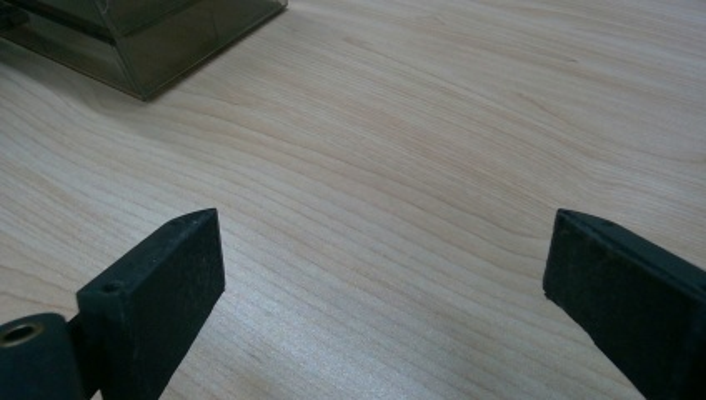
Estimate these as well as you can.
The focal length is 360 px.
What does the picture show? Two dark gripper fingers are held open over a light wood-grain surface, with part of a dark, see-through, box-like object at the top left.
what's the gap in depth from point column 95, row 239 to point column 312, row 132 approx. 4.2 cm
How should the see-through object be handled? Gently, to avoid scratching or cracking it
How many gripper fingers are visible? Two
Could you tell me how far apart point column 505, row 220 and the box near column 142, row 34 really are? approx. 19.4 cm
Check: the box near column 142, row 34 nearer than 40 cm to camera? yes
